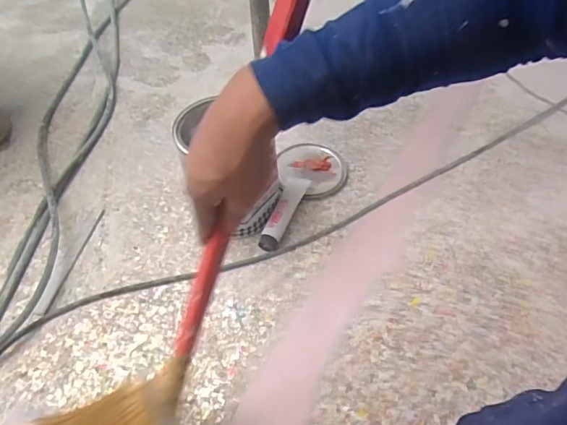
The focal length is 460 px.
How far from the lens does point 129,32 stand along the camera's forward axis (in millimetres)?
1381

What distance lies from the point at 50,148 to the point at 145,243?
0.37 metres

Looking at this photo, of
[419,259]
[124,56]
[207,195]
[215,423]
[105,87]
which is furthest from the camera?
[124,56]

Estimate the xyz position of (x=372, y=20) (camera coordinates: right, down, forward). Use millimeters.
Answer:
(61, -130, 309)

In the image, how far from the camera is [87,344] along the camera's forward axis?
0.73m

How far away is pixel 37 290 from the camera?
76.6 centimetres

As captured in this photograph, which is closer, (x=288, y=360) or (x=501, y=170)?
(x=288, y=360)

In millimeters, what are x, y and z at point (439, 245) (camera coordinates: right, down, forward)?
(286, 60, 835)

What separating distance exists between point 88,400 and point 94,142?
1.955ft

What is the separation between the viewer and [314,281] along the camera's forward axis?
2.602ft

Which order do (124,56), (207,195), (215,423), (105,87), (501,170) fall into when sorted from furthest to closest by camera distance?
1. (124,56)
2. (105,87)
3. (501,170)
4. (215,423)
5. (207,195)

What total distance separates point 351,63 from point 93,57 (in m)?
1.11

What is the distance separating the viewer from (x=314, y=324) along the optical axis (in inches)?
28.98

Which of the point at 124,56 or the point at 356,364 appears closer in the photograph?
the point at 356,364

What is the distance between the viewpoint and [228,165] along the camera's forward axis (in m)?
0.33

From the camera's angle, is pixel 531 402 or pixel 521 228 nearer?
pixel 531 402

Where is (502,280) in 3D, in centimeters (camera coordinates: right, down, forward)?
(37.7, 11.6, 78.2)

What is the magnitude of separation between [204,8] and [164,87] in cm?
43.5

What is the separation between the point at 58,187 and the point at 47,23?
79.0 cm

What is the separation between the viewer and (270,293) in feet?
2.55

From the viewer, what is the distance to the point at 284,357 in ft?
2.30

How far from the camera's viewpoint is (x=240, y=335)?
730mm

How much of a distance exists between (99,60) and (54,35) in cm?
25.1
